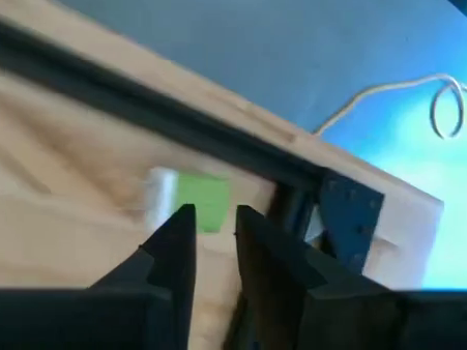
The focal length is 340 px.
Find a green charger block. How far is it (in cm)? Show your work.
Position in the image: (177, 187)
Edges: (147, 198), (229, 202)
Span in the image = sqrt((229 - 147)^2 + (202 - 198)^2) = 82 px
True span: about 5.3 cm
Distance from the camera = focal length * true span / span in the image = 340 * 5.3 / 82 = 22.0 cm
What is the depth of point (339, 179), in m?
0.218
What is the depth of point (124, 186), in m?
0.193
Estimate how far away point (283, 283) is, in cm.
7.0
